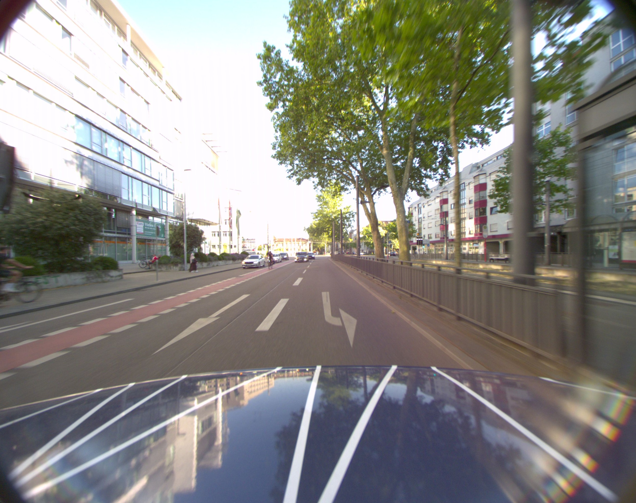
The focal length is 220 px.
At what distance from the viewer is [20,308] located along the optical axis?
7.21m

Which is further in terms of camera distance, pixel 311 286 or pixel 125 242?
pixel 125 242

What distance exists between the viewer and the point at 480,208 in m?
37.8

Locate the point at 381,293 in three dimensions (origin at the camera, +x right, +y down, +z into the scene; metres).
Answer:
(2.24, 1.40, 8.02)

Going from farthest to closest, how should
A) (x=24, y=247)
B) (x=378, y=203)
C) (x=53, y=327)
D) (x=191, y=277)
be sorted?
(x=378, y=203), (x=191, y=277), (x=24, y=247), (x=53, y=327)

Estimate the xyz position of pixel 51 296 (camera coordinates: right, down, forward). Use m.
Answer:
(-10.87, 1.71, 9.08)

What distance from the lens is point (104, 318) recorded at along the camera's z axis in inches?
251

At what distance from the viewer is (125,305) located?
789cm

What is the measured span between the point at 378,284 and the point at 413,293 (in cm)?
361

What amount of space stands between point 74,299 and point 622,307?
16789 millimetres

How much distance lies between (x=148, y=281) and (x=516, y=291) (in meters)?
16.8

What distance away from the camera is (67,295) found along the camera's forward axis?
927 centimetres

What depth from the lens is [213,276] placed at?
16.8 m

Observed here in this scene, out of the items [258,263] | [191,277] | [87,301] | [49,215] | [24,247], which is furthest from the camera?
[258,263]

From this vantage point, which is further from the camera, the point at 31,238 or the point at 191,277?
the point at 191,277

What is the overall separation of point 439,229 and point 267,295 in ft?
172

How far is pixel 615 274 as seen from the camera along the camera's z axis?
10601mm

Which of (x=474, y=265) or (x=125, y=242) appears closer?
(x=474, y=265)

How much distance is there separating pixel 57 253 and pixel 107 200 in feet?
44.7

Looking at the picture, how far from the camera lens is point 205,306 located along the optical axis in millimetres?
7328

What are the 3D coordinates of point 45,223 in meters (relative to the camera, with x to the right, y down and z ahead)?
(-12.10, -1.34, 9.87)

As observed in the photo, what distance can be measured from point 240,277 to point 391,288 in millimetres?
11243

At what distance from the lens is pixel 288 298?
8.08 meters
